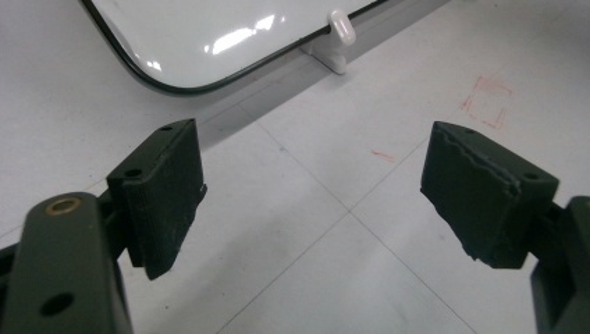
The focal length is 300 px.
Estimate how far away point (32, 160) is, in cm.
15.1
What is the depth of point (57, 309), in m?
0.049
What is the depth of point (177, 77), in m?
0.139
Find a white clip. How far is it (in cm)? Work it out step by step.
Location: (324, 48)
Endpoints: (321, 62), (351, 25)
Apparent size = sqrt((351 - 321)**2 + (62 - 25)**2) = 48 px
Physical size ~ 3.2 cm
Distance = focal length * physical size / apparent size = 300 * 3.2 / 48 = 20.0 cm
